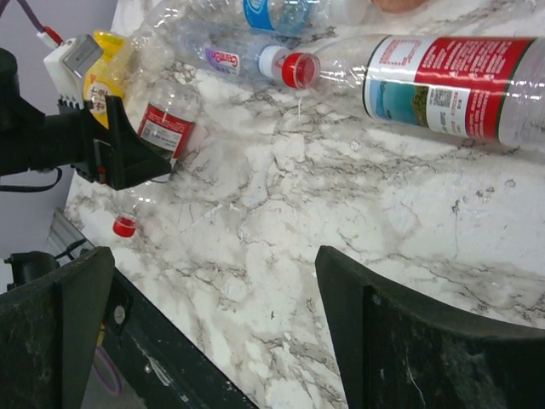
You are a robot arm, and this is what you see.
Suppose the red cap located at (300,68) is dragged straight away from the bottle located at (496,89). Which way does it move in the camera's view, right or left?
Left
Suppose the bottle located at (496,89) is pushed on its left side, camera view. Does it slide toward the red cap located at (300,68)?
No
